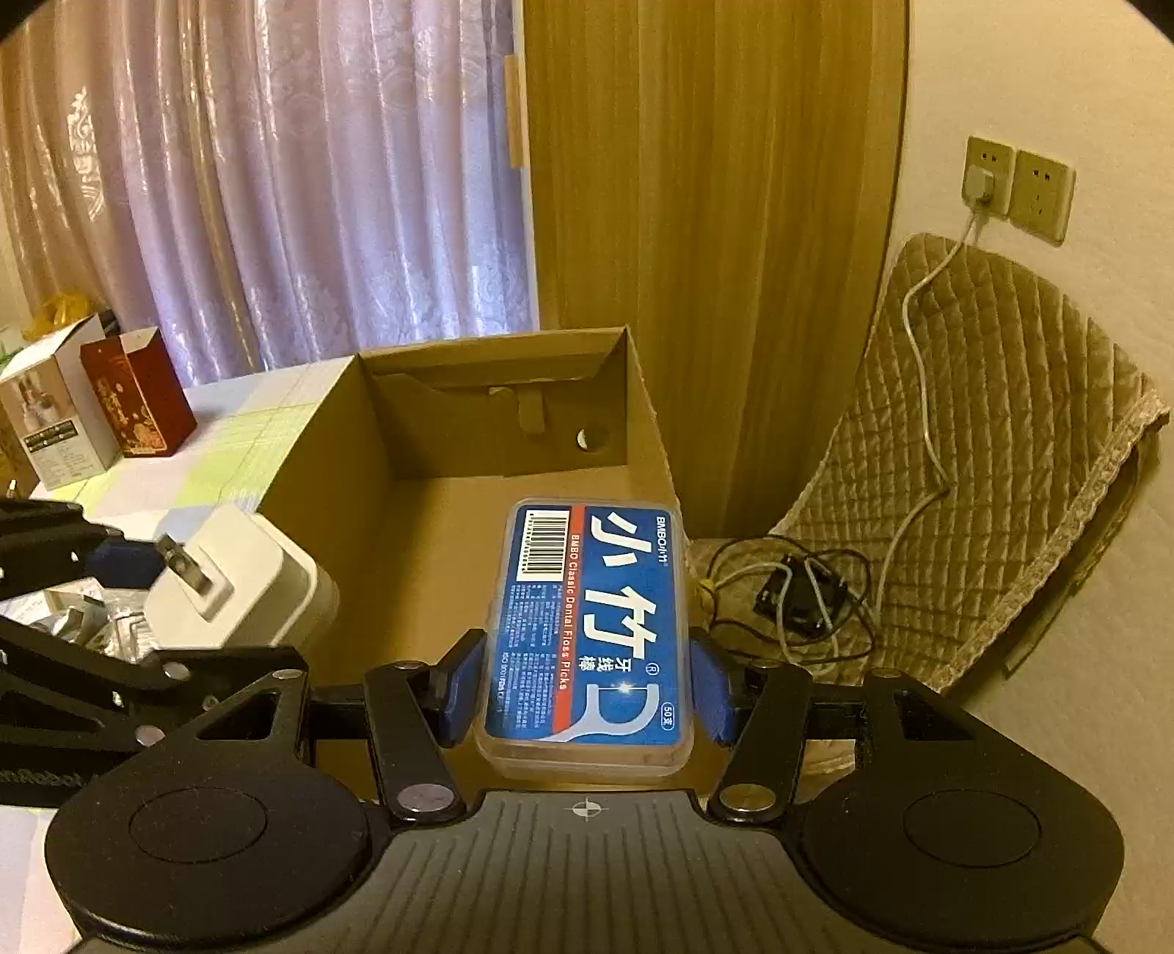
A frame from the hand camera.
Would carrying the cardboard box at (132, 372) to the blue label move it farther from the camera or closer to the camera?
closer
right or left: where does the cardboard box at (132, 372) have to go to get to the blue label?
right
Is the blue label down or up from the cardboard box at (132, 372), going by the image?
down
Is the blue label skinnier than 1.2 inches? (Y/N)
N
